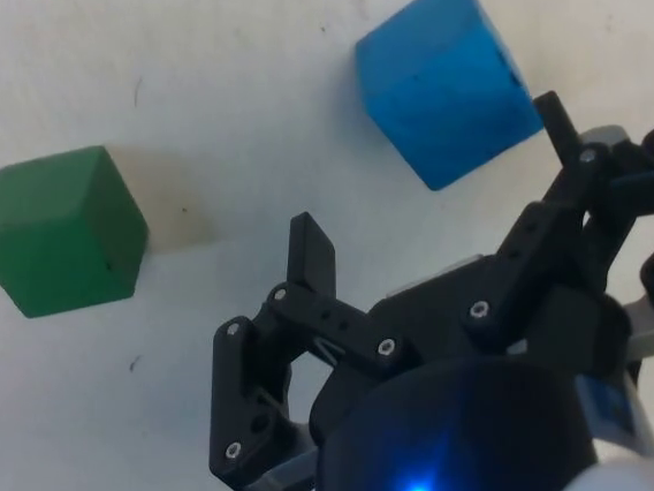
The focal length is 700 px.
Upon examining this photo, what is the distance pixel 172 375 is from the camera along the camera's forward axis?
1.347ft

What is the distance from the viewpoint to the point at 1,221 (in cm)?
28.1

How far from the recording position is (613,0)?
277mm

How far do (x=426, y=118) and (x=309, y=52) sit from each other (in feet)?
0.215

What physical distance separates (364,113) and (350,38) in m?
0.034

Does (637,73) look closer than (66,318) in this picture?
Yes

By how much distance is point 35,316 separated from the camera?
30.6 centimetres

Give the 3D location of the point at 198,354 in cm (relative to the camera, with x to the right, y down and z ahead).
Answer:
(-7.4, 6.2, 40.0)

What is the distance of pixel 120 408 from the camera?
1.406ft

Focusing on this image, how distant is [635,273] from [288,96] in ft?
0.683

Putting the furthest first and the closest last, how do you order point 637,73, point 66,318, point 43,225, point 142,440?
point 142,440
point 66,318
point 637,73
point 43,225

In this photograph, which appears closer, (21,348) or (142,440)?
(21,348)

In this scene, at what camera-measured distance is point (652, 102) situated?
30.6cm

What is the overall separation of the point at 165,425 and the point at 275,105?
0.238 meters

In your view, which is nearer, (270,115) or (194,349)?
(270,115)

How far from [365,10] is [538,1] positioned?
0.067 meters

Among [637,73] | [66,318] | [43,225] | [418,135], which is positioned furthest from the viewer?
[66,318]

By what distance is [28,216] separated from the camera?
280 millimetres

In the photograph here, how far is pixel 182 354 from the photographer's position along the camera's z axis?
40.0cm

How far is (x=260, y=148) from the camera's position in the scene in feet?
1.029

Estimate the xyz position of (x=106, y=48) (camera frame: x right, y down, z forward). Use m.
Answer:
(-0.088, -0.078, 0.283)

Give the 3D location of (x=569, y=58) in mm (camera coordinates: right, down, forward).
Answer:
(100, -77, 292)

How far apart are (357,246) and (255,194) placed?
5.9 centimetres
